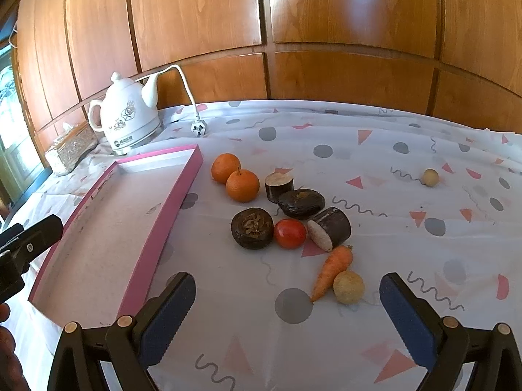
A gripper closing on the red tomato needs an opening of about 30 millimeters.
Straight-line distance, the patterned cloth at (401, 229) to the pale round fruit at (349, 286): 109 millimeters.
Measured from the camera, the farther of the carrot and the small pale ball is the small pale ball.
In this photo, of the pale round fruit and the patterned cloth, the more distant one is the patterned cloth.
